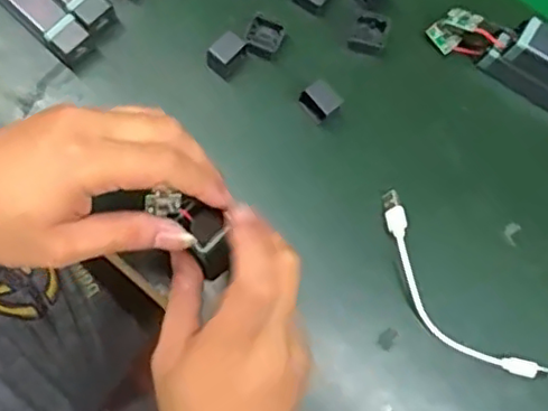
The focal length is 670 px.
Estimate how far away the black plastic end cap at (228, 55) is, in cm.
46.5
